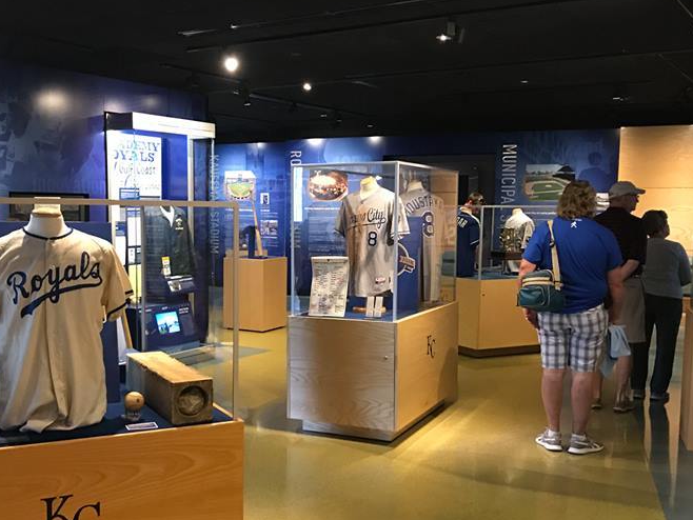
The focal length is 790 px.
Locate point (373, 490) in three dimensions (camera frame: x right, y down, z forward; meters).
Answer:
(0.15, 1.25, 4.22)

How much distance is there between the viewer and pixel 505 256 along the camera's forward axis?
8.58 meters

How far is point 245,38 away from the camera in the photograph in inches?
245

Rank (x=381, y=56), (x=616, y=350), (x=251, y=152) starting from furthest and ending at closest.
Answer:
1. (x=251, y=152)
2. (x=381, y=56)
3. (x=616, y=350)

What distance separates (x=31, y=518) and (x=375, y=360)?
2.89 m

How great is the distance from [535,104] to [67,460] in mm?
9217

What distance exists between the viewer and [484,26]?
19.9 feet

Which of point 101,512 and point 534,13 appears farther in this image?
point 534,13

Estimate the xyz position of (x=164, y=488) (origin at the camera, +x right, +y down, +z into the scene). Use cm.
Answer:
(-60, 75, 251)

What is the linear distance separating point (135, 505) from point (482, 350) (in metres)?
6.03

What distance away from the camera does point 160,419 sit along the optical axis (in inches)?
104

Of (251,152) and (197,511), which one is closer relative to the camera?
(197,511)

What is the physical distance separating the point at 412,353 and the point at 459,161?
7507 millimetres

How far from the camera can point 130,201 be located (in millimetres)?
2511

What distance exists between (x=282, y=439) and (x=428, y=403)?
1.11m

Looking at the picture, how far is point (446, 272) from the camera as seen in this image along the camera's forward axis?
19.7 ft

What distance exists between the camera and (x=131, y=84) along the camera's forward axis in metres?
7.42

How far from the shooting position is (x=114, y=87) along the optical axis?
7.23 metres

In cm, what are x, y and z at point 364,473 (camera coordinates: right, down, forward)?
(11, 123, 449)

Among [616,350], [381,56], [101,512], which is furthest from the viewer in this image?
[381,56]

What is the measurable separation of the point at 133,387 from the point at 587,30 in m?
4.76

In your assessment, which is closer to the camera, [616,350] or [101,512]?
[101,512]

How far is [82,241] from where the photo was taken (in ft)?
8.24
